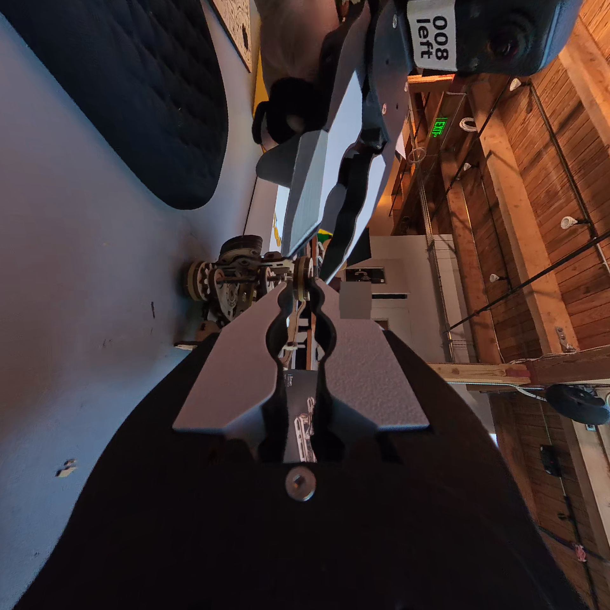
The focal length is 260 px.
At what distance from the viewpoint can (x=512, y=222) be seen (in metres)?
3.293

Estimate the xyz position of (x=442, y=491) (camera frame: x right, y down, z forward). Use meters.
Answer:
(0.026, 0.036, 0.049)

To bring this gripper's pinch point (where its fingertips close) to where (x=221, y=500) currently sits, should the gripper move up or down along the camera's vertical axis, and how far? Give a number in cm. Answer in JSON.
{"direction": "down", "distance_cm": 5.0}

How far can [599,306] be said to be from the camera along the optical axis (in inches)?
98.56

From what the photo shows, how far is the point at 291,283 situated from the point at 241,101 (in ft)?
0.884

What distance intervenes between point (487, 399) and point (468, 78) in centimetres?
504.8

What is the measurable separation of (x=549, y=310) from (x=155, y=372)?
3.920 m

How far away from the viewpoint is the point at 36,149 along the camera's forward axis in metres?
0.085

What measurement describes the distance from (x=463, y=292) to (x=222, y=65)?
5.672 metres

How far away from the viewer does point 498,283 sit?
157.80 inches

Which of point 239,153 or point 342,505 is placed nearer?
point 342,505

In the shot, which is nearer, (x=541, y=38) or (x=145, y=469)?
(x=145, y=469)

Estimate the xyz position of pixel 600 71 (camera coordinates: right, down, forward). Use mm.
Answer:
(2763, -2180, 2394)

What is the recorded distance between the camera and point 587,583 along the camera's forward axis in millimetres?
2456

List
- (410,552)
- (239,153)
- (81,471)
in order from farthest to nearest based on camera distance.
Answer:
(239,153) → (81,471) → (410,552)

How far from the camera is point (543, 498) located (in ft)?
10.198

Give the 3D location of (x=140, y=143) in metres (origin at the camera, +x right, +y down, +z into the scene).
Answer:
(-0.074, -0.072, 0.114)

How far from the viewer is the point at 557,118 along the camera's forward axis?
9.729 ft

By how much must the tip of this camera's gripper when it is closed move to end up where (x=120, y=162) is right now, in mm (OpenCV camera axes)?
(-84, -53, -34)

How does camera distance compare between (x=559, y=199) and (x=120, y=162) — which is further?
(x=559, y=199)

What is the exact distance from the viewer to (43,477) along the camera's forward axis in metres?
0.086

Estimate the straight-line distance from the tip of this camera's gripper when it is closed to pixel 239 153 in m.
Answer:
0.207

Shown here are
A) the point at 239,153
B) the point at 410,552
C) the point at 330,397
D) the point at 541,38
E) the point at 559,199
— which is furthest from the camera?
the point at 559,199

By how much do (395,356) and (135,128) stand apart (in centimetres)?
14.0

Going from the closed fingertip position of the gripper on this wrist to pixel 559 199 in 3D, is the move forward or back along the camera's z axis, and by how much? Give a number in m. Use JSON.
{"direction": "forward", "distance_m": 2.795}

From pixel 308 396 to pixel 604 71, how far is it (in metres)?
4.140

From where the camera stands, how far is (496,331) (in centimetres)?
402.6
